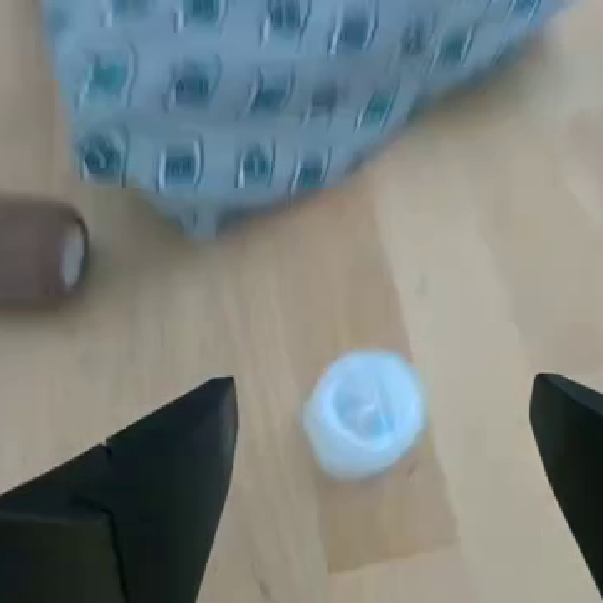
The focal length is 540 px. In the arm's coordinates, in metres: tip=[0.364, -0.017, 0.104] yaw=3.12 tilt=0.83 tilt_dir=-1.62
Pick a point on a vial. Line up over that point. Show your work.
Vial: at (364, 412)
Spot straight below the gripper: (345, 478)
Gap right in the picture ≈ 0.007 m
Gap up in the picture ≈ 0.023 m
Picture right, in the arm's axes = (cos(yaw), sin(yaw)) = (cos(3.12), sin(3.12)) = (-1.000, 0.022)
Picture up, in the arm's axes = (-sin(yaw), cos(yaw)) = (-0.022, -1.000)
Move = gap right * picture right + gap up * picture up = 0.007 * (-1.000, 0.022) + 0.023 * (-0.022, -1.000) = (-0.008, -0.023) m
Target = tip + move = (0.364, -0.017) + (-0.008, -0.023) = (0.356, -0.040) m
Length of the move = sqrt((-0.008)^2 + (-0.023)^2) = 0.024 m
Lined up to begin with (within 0.02 m)? 0.024 >= 0.02, so no
